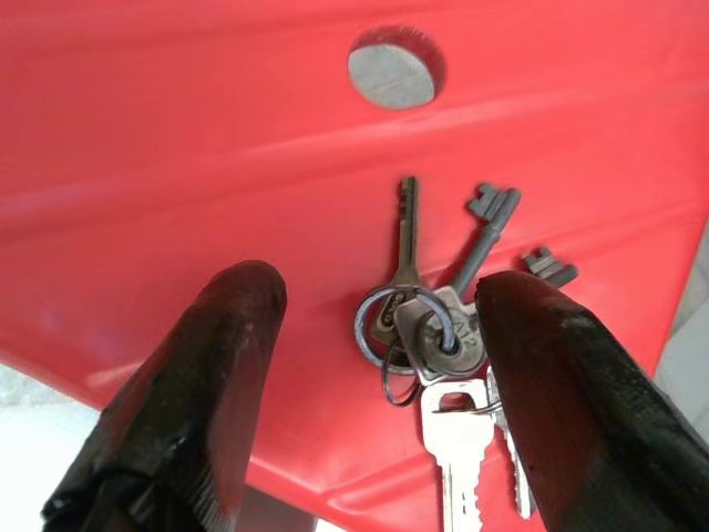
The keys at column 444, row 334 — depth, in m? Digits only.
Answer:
0.114
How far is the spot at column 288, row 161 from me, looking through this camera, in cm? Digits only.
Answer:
13.4
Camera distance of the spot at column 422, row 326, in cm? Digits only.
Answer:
11.6
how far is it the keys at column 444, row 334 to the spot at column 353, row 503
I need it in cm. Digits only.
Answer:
5.7
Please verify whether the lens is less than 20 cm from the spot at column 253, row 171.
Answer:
Yes
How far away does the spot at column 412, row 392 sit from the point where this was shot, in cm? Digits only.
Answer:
13.2
